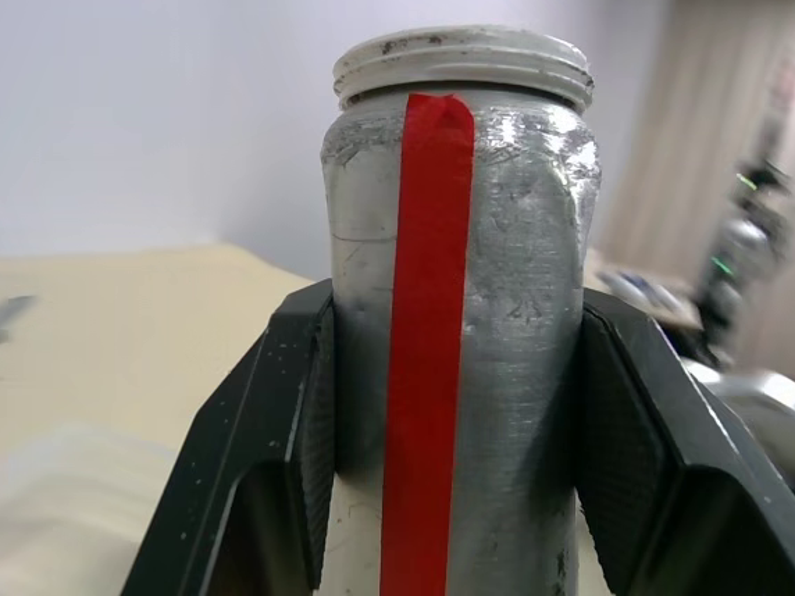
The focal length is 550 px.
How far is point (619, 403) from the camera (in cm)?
6.7
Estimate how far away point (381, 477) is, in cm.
7.5
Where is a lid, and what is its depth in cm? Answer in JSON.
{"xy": [496, 54], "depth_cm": 7.2}
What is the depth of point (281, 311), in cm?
7.9
